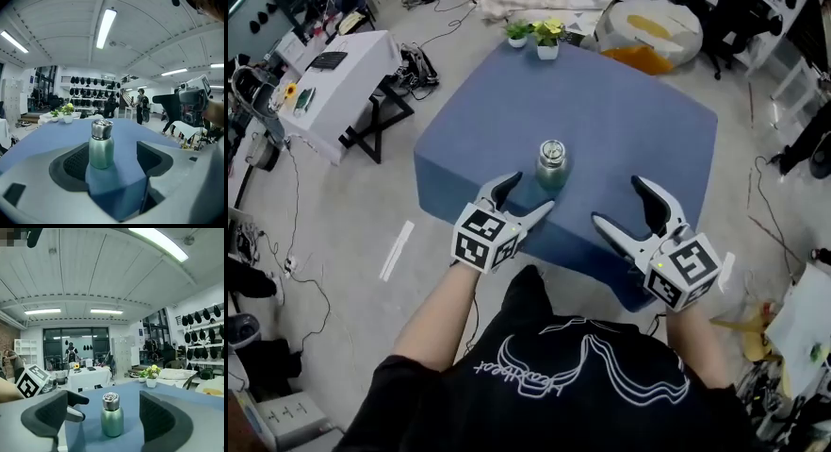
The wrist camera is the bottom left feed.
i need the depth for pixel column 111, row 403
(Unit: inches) about 8.0 inches
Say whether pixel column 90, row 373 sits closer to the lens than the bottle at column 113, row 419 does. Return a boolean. false
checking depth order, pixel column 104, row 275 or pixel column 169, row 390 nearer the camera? pixel column 169, row 390
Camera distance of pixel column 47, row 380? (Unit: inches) about 7.0 inches
